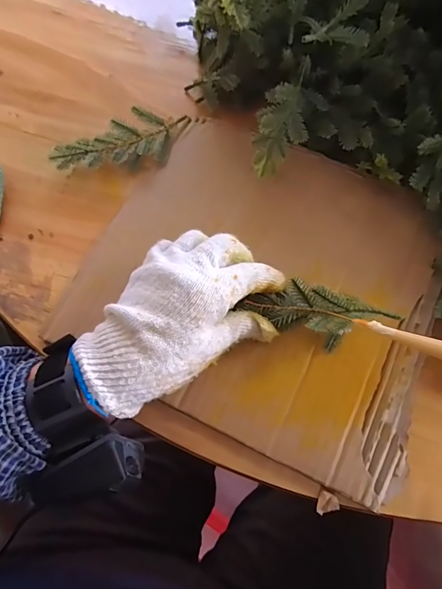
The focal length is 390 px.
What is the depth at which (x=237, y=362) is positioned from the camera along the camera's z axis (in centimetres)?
29.6

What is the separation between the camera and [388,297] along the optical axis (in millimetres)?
312

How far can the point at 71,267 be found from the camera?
330 millimetres

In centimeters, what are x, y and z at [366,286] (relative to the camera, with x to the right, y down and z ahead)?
(11.8, -0.6, 31.4)

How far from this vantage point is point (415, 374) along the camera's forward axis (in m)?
0.298

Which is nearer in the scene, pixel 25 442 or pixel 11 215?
pixel 25 442

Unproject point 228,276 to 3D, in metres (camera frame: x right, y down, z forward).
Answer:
(0.005, -0.012, 0.261)

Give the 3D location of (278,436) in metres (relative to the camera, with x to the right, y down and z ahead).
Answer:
(0.042, 0.103, 0.281)

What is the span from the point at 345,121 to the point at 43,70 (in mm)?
320

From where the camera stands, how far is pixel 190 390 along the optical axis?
0.949 feet

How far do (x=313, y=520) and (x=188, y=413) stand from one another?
0.201m

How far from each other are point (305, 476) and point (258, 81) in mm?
336

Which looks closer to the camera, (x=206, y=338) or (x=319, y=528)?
(x=206, y=338)

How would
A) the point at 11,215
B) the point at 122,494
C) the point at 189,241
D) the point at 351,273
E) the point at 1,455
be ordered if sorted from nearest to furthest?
the point at 1,455, the point at 189,241, the point at 351,273, the point at 11,215, the point at 122,494

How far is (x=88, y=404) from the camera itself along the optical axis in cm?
23.7

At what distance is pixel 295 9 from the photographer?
317 mm

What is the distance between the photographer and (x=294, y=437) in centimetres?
28.0

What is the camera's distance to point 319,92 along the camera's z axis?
335 mm

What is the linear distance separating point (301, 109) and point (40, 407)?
0.307 m

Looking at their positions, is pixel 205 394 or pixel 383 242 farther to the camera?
pixel 383 242

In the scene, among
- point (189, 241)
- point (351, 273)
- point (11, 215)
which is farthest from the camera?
point (11, 215)

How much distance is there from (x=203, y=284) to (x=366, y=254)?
0.501 ft

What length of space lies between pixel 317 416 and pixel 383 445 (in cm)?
5.1
